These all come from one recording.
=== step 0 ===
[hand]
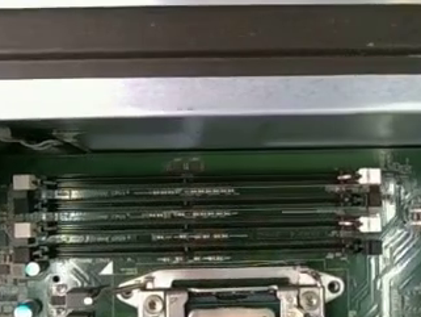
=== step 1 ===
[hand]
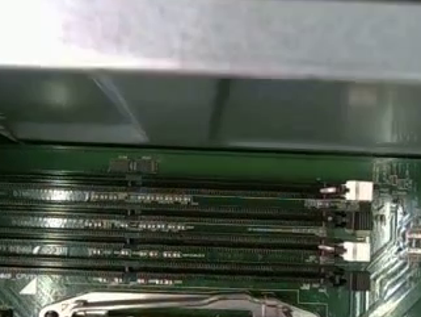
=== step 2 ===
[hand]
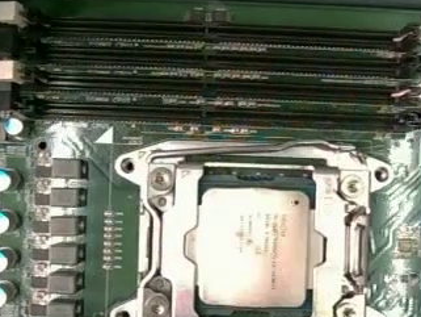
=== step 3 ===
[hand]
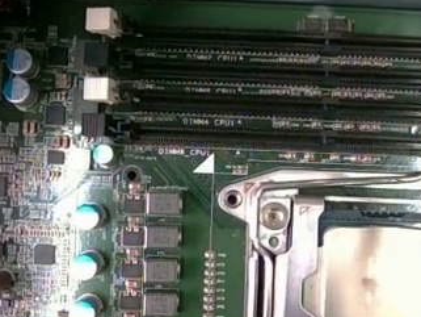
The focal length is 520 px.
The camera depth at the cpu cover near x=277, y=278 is 6.2 in.
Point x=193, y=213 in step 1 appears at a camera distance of 7.4 in.
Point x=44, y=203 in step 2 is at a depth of 7.4 in.
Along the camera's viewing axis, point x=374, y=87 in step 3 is 6.5 in out.
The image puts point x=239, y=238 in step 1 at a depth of 7.4 in.
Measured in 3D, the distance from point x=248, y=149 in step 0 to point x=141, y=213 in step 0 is 2.2 in.
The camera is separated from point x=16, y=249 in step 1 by 7.3 in.
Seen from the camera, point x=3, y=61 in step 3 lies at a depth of 6.6 in.
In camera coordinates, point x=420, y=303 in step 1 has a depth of 7.5 in.
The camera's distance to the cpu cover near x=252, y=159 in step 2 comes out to 7.5 in.
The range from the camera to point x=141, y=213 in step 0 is 9.2 in.
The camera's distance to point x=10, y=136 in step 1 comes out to 7.5 in.
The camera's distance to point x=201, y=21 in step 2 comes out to 7.7 in.
